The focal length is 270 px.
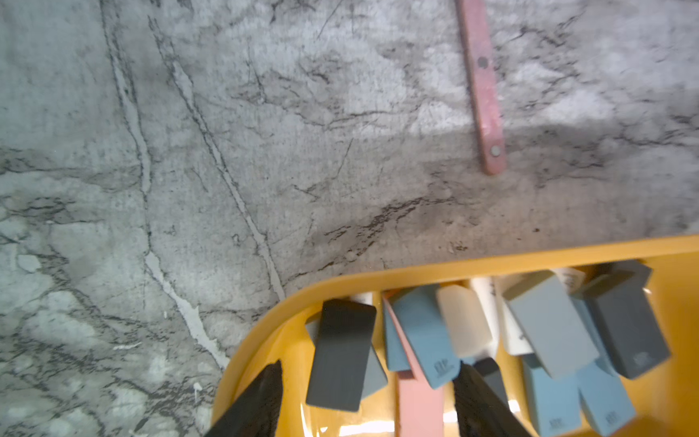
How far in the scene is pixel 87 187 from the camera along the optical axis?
0.144m

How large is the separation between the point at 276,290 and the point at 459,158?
12.0 centimetres

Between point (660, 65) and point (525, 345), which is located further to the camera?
point (660, 65)

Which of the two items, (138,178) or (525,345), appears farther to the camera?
(138,178)

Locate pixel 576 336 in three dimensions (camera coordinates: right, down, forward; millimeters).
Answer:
(103, 50, 117)

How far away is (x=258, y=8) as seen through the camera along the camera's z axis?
146 mm

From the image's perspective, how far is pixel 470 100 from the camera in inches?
5.80

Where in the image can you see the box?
(512,260)

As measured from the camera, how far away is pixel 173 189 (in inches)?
5.71

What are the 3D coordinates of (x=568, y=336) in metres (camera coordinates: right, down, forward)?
(0.100, 0.050, 0.117)

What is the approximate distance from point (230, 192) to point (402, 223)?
3.64 inches

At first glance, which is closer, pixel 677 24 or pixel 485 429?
pixel 485 429

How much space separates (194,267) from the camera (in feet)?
0.477

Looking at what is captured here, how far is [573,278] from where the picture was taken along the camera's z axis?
0.124 metres

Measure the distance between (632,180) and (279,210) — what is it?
0.202 metres

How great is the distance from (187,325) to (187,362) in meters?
0.018

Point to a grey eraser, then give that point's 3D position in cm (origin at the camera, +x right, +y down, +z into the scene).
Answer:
(376, 380), at (1.3, 7.0, 12.3)

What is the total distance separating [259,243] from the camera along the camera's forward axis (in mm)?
146

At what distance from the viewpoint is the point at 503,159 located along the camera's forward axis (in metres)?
0.142
